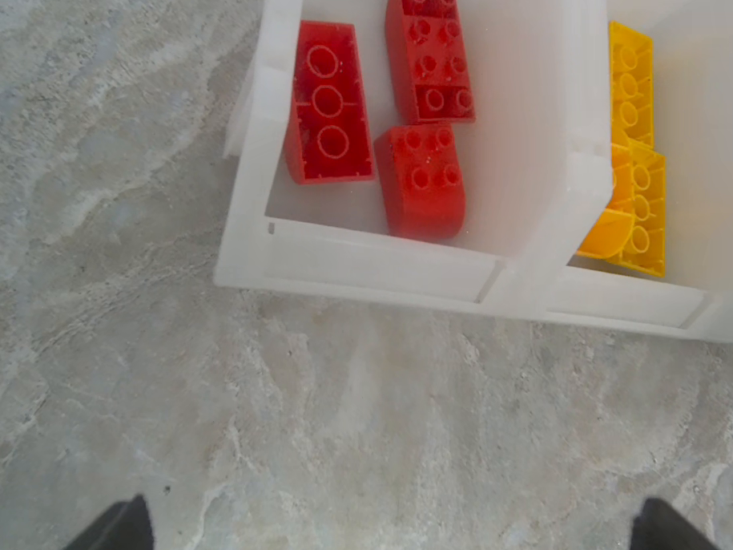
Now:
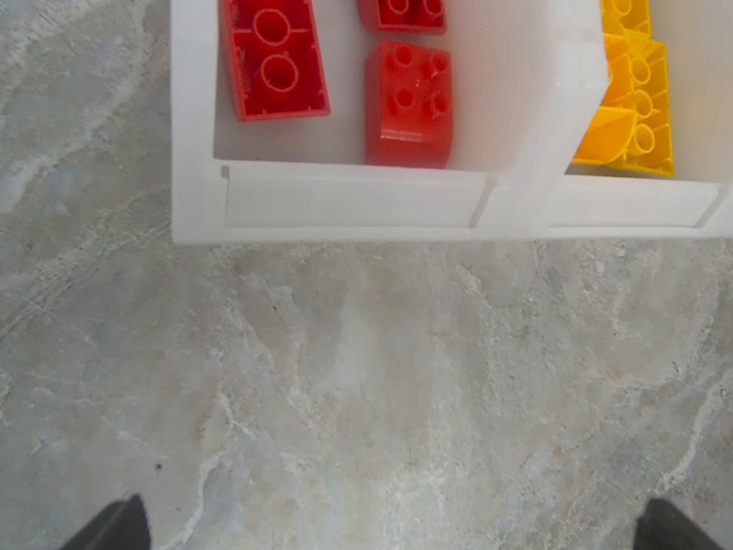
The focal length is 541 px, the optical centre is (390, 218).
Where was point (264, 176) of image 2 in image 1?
[303, 236]
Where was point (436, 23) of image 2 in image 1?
[464, 116]
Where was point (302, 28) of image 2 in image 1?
[352, 102]
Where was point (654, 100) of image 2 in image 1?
[651, 205]
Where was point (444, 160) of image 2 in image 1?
[455, 235]
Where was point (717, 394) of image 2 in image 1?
[690, 489]
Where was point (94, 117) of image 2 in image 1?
[155, 160]
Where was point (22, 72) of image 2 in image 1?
[98, 113]
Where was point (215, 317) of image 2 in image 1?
[235, 354]
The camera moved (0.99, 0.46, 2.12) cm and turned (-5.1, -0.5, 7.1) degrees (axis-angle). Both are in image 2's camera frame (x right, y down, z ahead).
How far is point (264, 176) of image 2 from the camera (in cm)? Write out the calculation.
Same point in image 1: (303, 236)
Lens distortion: small
Corrected for the turn = (303, 236) rotated by (5.1, 0.5, -7.1) degrees = (308, 198)
Disparity in x = 308 - 264 = 44 px
Pixels from centre = 308 - 390 = -82 px
Depth = (focal length * move right - pixels from centre * move ahead) / disparity = (541 * 0.99 - (-82) * 2.12) / 44 = (535.59 - (-173.84)) / 44 = 709.43 / 44 = 16.1 cm
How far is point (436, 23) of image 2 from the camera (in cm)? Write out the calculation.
Same point in image 1: (464, 116)
Lens distortion: small, but non-square pixels can throw off triangulation
Depth ~ 22.3 cm
